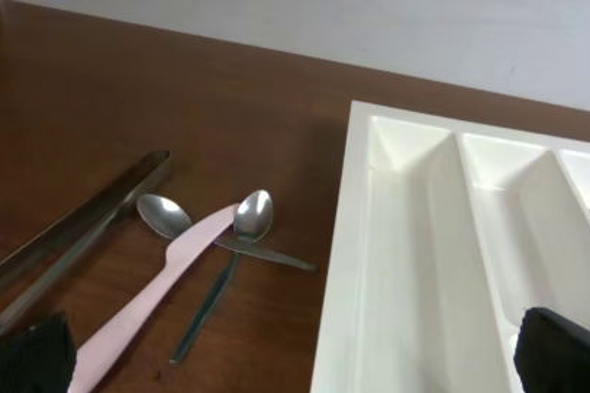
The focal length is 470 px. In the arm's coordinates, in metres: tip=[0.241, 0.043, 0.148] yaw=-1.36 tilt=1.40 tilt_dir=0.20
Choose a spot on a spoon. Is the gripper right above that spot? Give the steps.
Spoon: at (254, 212)
Spot straight below the gripper: below the picture
Gap right in the picture ≈ -0.015 m
Gap up in the picture ≈ 0.192 m
Picture right, in the arm's axes = (cos(yaw), sin(yaw)) = (cos(-1.36), sin(-1.36)) = (0.209, -0.978)
Picture up, in the arm's axes = (-sin(yaw), cos(yaw)) = (0.978, 0.209)
Move = gap right * picture right + gap up * picture up = -0.015 * (0.209, -0.978) + 0.192 * (0.978, 0.209) = (0.185, 0.055) m
Goal = tip + move = (0.241, 0.043) + (0.185, 0.055) = (0.426, 0.098) m
Length of the move = sqrt(0.185^2 + 0.055^2) = 0.193 m
Lined up (within 0.02 m)? 0.193 >= 0.02, so no
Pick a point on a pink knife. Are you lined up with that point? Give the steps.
Pink knife: at (99, 351)
Spot straight below the gripper: below the picture
Gap right in the picture ≈ -0.089 m
Gap up in the picture ≈ 0.087 m
Picture right, in the arm's axes = (cos(yaw), sin(yaw)) = (cos(-1.36), sin(-1.36)) = (0.209, -0.978)
Picture up, in the arm's axes = (-sin(yaw), cos(yaw)) = (0.978, 0.209)
Move = gap right * picture right + gap up * picture up = -0.089 * (0.209, -0.978) + 0.087 * (0.978, 0.209) = (0.066, 0.105) m
Goal = tip + move = (0.241, 0.043) + (0.066, 0.105) = (0.307, 0.148) m
Length of the move = sqrt(0.066^2 + 0.105^2) = 0.124 m
Lined up (within 0.02 m)? 0.124 >= 0.02, so no
